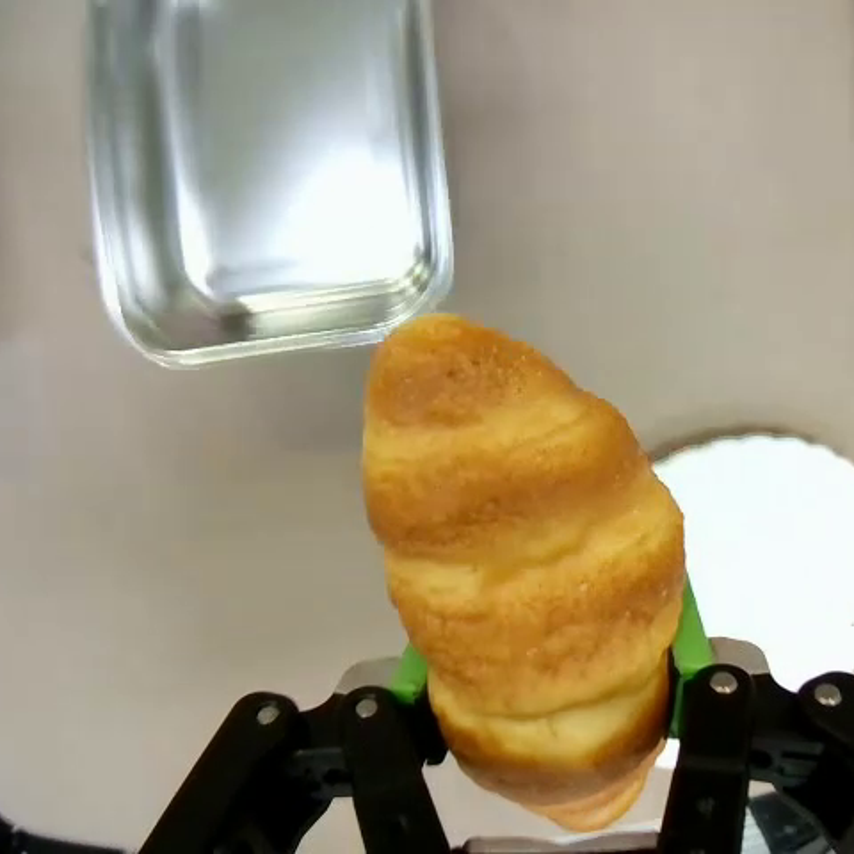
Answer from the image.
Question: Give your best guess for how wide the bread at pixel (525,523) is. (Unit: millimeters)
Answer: That'd be about 51 mm.

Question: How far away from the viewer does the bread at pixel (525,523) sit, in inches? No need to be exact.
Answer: 4 in from the camera.

